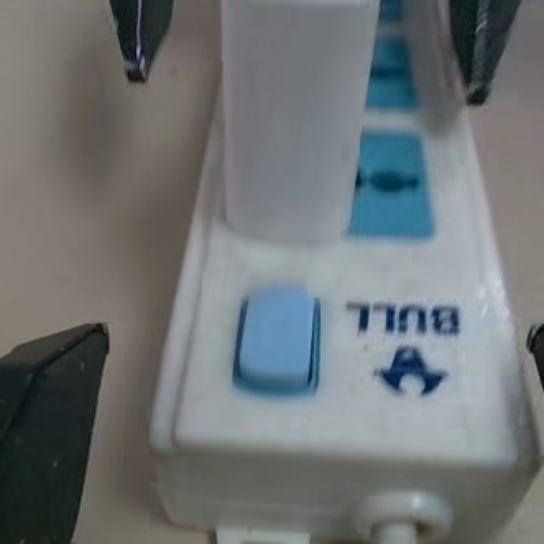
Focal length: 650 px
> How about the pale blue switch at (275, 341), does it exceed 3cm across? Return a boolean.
False
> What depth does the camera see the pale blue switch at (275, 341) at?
Its depth is about 96mm.
